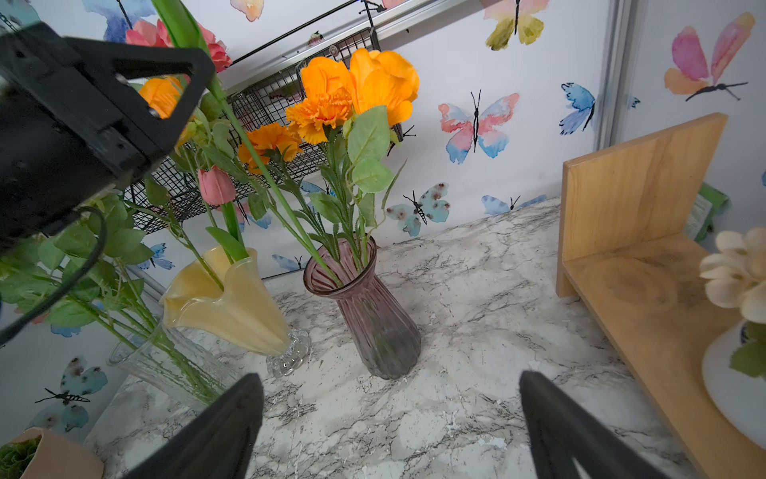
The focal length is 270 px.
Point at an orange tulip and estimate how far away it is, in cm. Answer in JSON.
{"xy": [387, 80], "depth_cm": 24.0}
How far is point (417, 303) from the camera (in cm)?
51.2
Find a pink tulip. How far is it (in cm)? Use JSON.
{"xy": [216, 187], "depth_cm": 32.5}
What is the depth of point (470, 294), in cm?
48.5
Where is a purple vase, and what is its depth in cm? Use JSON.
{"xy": [381, 326], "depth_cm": 36.8}
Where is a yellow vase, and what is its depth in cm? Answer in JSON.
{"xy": [237, 313], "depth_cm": 37.9}
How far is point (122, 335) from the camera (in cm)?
40.1
